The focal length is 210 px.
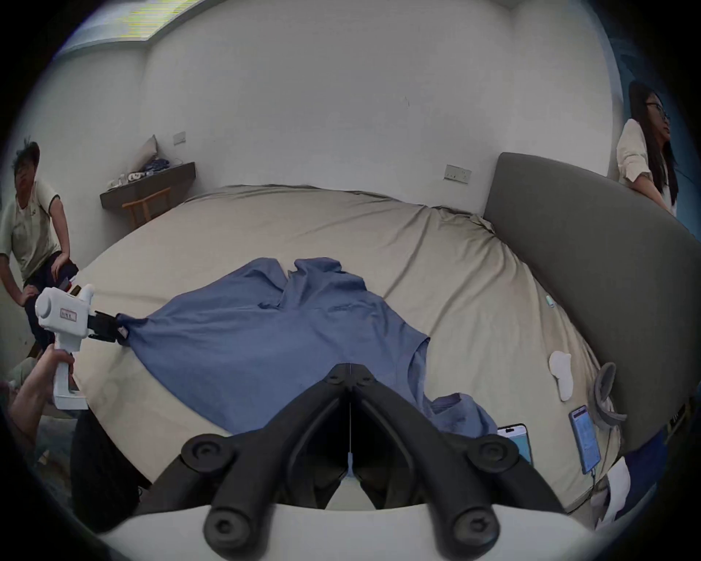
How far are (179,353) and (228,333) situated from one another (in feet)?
0.355

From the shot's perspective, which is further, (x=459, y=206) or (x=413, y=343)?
(x=459, y=206)

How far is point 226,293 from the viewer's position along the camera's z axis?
0.419 meters

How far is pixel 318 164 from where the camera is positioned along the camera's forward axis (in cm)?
119.9

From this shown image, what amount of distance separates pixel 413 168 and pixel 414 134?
0.726 feet

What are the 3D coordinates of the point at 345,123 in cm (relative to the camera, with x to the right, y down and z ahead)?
(-3.0, -95.6, 102.6)

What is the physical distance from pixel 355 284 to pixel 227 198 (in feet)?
3.533

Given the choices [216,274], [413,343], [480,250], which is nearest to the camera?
[413,343]

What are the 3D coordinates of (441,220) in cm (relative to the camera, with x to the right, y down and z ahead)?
(48.8, -32.6, 102.1)

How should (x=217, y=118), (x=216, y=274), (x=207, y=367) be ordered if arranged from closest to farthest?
(x=207, y=367)
(x=216, y=274)
(x=217, y=118)

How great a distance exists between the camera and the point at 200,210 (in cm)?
88.1

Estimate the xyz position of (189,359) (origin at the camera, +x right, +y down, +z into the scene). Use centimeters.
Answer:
(-28.0, 13.6, 27.4)

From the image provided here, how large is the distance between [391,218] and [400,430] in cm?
94.4

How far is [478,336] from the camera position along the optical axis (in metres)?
0.387

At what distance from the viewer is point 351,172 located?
1.210 m

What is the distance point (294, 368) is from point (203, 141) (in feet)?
5.985

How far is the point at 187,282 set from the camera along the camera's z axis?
1.424 feet

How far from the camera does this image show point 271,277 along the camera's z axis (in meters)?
0.481

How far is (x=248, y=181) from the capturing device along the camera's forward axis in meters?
1.309

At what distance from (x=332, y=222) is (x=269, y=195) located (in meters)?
0.562

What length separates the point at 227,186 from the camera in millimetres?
1299

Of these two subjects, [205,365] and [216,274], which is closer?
[205,365]
